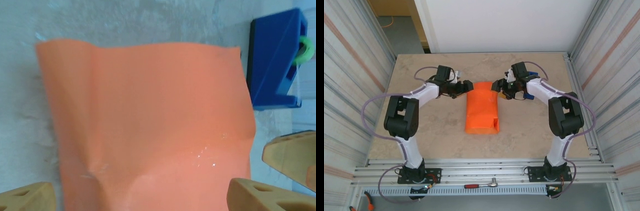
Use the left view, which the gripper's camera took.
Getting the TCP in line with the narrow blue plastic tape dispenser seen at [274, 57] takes two hundred ten millimetres to the right and two millimetres up.
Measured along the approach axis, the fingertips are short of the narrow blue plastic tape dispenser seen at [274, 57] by two hundred sixty-five millimetres.
